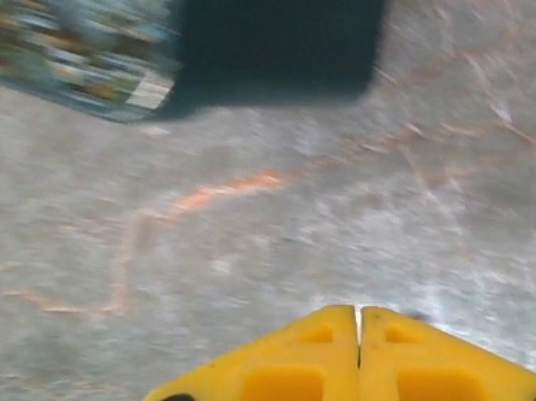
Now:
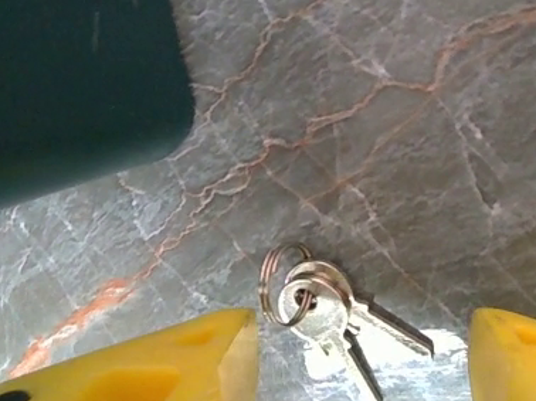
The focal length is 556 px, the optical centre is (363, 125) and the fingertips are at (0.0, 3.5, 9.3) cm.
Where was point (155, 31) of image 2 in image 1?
[363, 22]
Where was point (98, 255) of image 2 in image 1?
[268, 151]
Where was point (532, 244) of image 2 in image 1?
out of view
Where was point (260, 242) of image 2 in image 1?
[378, 189]
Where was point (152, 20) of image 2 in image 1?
[365, 14]
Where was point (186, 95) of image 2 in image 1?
[367, 73]
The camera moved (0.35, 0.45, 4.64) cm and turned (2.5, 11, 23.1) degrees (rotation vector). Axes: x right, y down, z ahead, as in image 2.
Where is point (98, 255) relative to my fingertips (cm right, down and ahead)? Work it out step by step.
In image 1: (268, 151)
Lens distortion: small
With the camera's turn undone = (268, 151) rotated by (-2.5, -11, -23.1) degrees = (180, 236)
Parallax in x = 180 - 98 = 82 px
Pixels from centre = 180 - 363 = -183 px
Depth = (focal length · move right - pixels from centre · move ahead) / parallax = (556 · 0.35 - (-183) · 4.64) / 82 = (194.6 - (-849.12)) / 82 = 1043.72 / 82 = 12.7 cm
Right of the camera = (x - centre x) · depth / focal length = (98 - 363) · 12.7 / 556 = -6.1 cm
Down from the camera = (y - centre y) · depth / focal length = (255 - 125) · 12.7 / 556 = 3.0 cm
Offset = (right, down, depth) - fingertips = (-6.1, 3.0, 12.7) - (0.0, 3.5, 9.3) = (-6.1, -0.5, 3.4) cm
Between the fingers? no
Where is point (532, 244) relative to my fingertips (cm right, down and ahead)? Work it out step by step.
In image 1: out of view, so can't triangulate
Depth by eye ≈ 9.3 cm
Right of the camera = (x - centre x) · depth / focal length = (532 - 363) · 9.3 / 556 = 2.8 cm
Down from the camera = (y - centre y) · depth / focal length = (244 - 125) · 9.3 / 556 = 2.0 cm
Offset = (right, down, depth) - fingertips = (2.8, 2.0, 9.3) - (0.0, 3.5, 9.3) = (2.8, -1.5, 0.0) cm
Between the fingers? maybe
